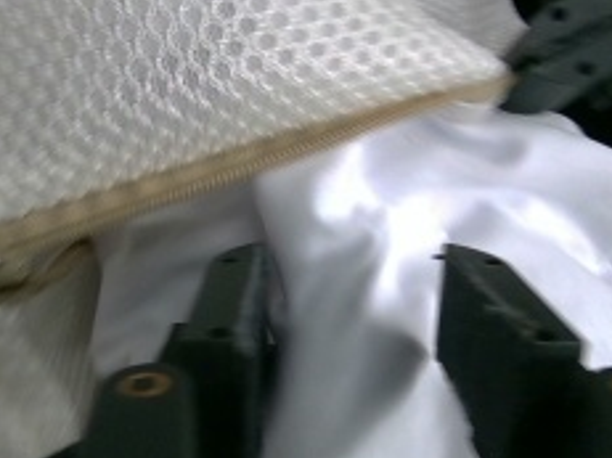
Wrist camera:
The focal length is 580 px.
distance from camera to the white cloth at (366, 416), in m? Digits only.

0.100

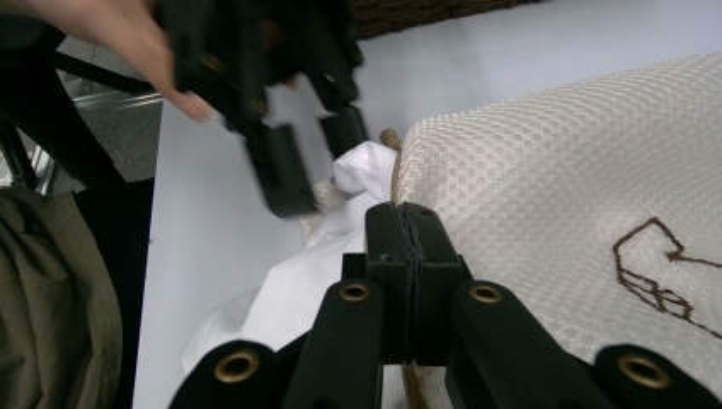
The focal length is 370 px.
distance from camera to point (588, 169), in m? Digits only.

0.203

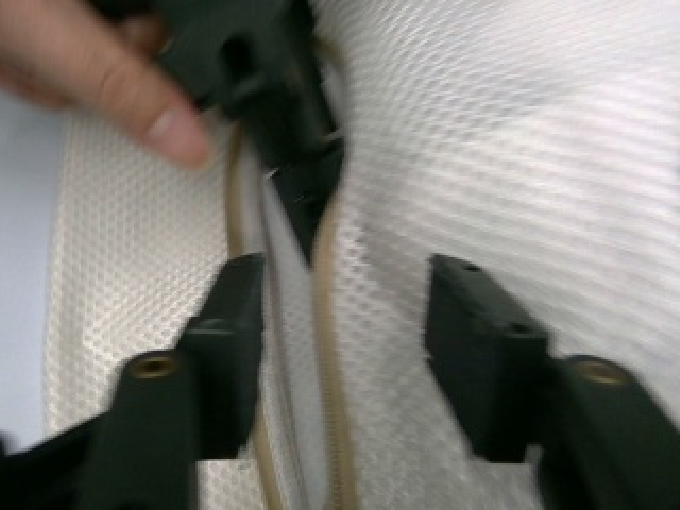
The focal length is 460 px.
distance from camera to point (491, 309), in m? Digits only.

0.077

